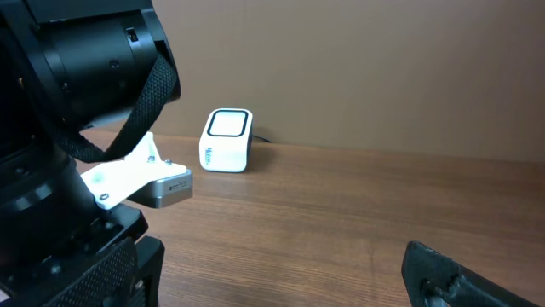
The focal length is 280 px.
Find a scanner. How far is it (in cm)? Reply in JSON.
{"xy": [226, 141], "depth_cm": 50.6}
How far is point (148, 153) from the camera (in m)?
0.223
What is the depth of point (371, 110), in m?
0.579
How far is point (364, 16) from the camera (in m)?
0.507
